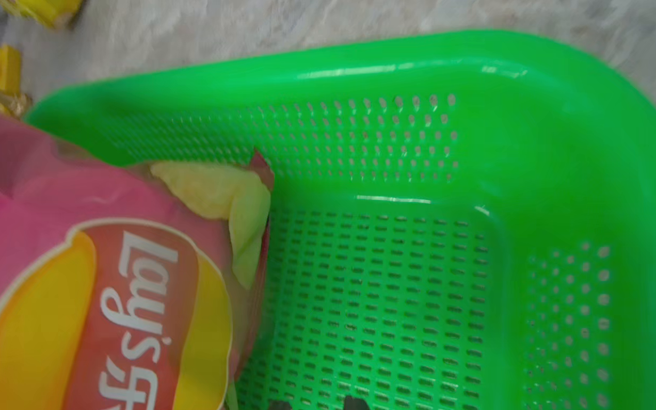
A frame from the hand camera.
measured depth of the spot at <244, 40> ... 32.4 centimetres
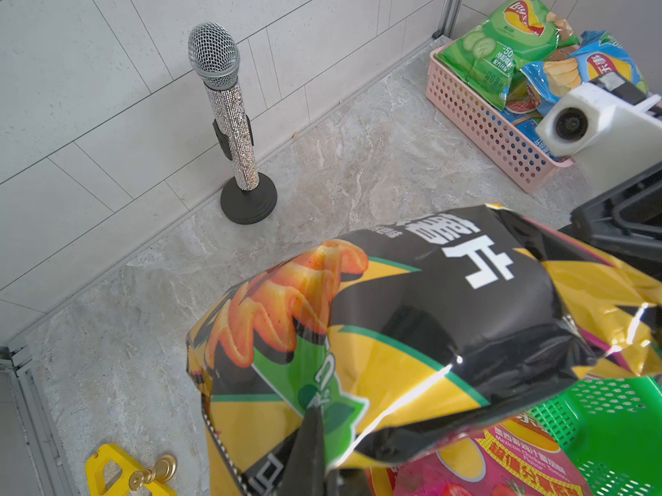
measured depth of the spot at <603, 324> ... 7.9 centimetres
